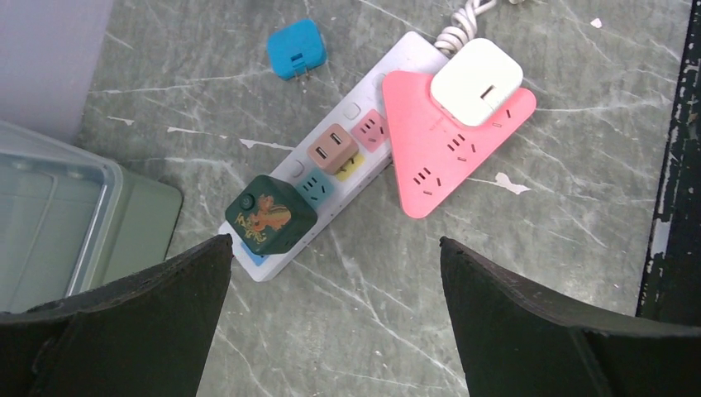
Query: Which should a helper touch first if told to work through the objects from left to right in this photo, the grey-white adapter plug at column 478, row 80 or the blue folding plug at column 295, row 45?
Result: The blue folding plug.
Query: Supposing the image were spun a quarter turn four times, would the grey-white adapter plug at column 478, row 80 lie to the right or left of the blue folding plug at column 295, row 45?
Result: Right.
